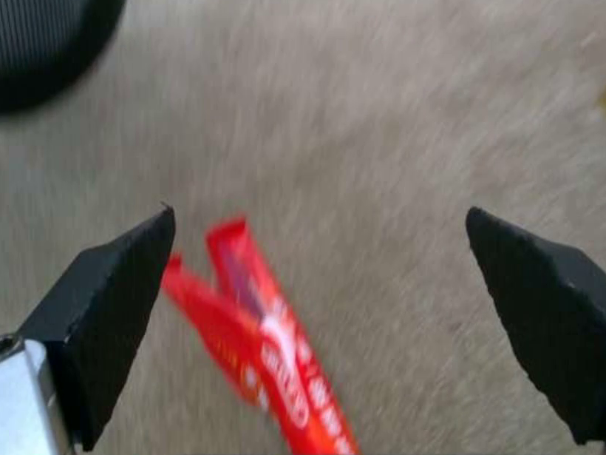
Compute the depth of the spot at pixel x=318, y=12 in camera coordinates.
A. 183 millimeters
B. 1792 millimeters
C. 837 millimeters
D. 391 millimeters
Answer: D
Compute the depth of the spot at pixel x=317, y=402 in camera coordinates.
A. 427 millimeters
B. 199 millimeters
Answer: B
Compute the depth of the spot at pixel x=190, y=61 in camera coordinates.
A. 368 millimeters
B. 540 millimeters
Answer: A
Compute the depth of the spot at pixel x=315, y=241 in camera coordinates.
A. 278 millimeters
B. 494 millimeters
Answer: A
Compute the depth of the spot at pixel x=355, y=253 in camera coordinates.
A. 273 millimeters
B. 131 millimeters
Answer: A
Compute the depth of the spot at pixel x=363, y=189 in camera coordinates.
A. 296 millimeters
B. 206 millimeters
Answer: A
